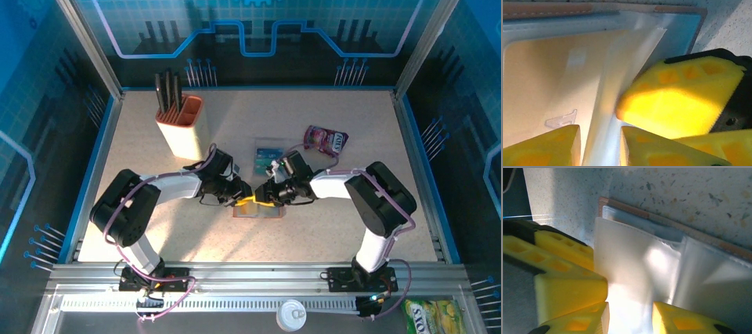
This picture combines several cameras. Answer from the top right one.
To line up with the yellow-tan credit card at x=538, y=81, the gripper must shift left.
